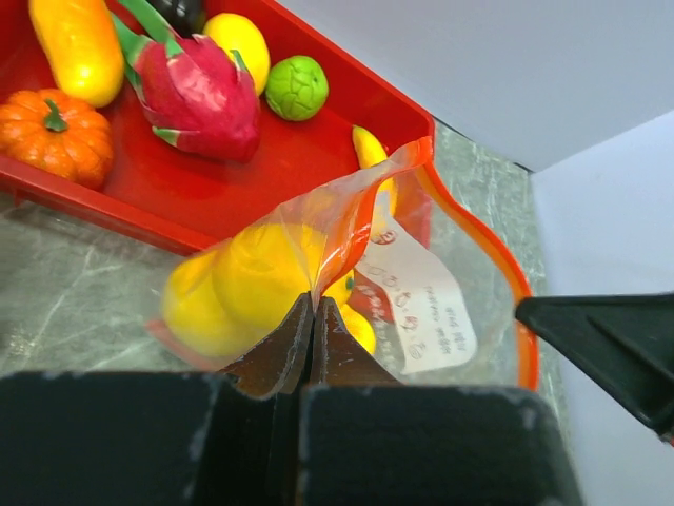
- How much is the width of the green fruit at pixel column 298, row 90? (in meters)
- 0.068 meters
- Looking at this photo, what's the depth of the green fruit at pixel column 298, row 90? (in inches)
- 17.4 inches
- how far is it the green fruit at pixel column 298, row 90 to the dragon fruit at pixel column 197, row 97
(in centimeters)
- 13.5 centimeters
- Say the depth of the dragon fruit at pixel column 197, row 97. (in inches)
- 13.3 inches
